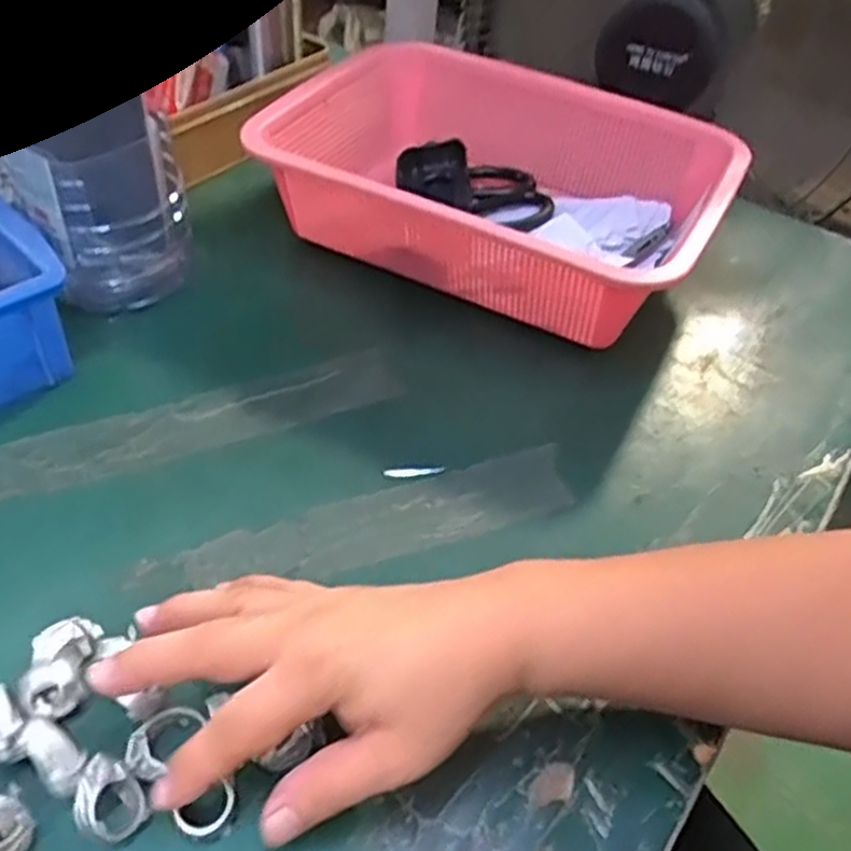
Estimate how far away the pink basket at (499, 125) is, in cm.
57.6
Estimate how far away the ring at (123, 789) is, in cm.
30.4
